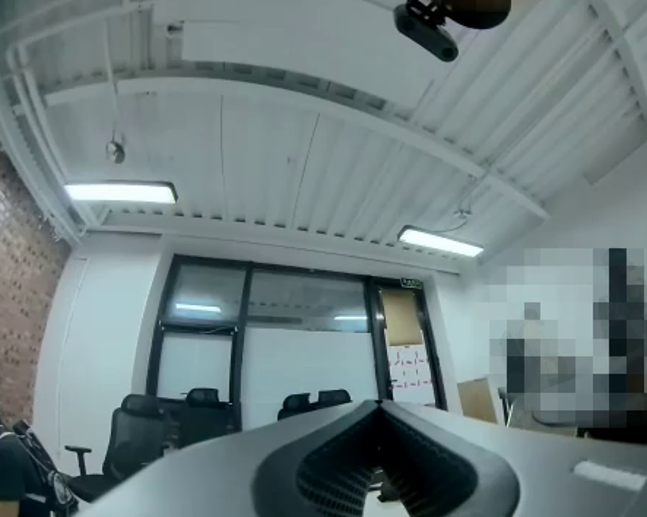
Question: If you measured straight from point (506, 189) to point (370, 192) with a ruler, what would you get?
(a) 0.63 m
(b) 1.39 m
(c) 0.94 m
(d) 2.07 m
Answer: (b) 1.39 m

Question: which is deeper point (456, 104) or point (542, 189)
(a) point (456, 104)
(b) point (542, 189)
Answer: (b) point (542, 189)

Question: For this photo, is point (259, 322) or point (506, 189) closer to the camera?
(a) point (259, 322)
(b) point (506, 189)
Answer: (b) point (506, 189)

Question: Looking at this photo, what's the depth of point (358, 196)?
(a) 0.47 m
(b) 1.34 m
(c) 0.79 m
(d) 2.27 m
Answer: (d) 2.27 m

Question: Compute the depth of point (430, 263) in camera coordinates.
(a) 3.00 m
(b) 1.94 m
Answer: (a) 3.00 m

Question: What's the 3D distance point (358, 196) to point (456, 104)?
(a) 0.62 m
(b) 2.47 m
(c) 1.24 m
(d) 0.31 m
Answer: (c) 1.24 m

